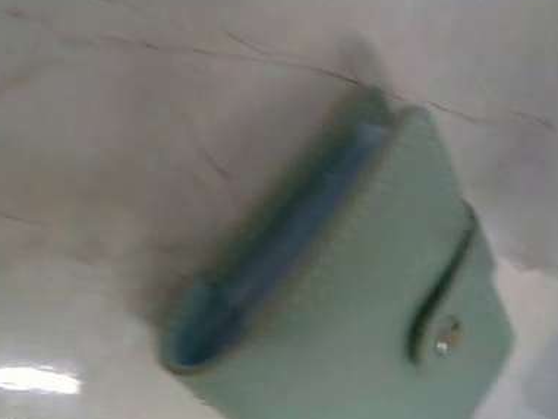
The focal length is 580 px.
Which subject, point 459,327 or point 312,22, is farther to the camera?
point 459,327

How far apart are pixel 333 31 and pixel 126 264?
65mm

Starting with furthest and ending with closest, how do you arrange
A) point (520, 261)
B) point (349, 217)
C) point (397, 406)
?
point (520, 261), point (397, 406), point (349, 217)

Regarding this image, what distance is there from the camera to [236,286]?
118mm

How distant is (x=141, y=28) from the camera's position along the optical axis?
9.6 cm

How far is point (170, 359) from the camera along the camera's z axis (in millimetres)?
107

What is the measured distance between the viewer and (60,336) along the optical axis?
0.101m

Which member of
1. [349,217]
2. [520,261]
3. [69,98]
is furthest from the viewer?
[520,261]

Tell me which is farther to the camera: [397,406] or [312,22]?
[397,406]

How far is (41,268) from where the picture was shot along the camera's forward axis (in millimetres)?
95

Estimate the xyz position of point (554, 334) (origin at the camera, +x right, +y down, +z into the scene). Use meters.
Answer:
(0.118, 0.055, 0.260)

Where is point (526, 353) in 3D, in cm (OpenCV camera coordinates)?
(10.1, 6.0, 24.7)

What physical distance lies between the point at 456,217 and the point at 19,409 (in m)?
0.102

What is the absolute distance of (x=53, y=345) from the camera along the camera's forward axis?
100 millimetres

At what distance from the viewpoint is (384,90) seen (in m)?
0.141

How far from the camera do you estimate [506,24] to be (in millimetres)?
167

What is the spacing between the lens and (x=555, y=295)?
24.7 cm

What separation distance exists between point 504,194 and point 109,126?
0.461 ft

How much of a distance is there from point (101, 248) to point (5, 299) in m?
0.019

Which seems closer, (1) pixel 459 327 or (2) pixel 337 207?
(2) pixel 337 207

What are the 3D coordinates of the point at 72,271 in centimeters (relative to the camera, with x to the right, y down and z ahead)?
(-3.7, 1.1, 9.9)

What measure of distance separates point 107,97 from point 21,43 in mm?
16

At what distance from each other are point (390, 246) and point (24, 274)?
0.073m
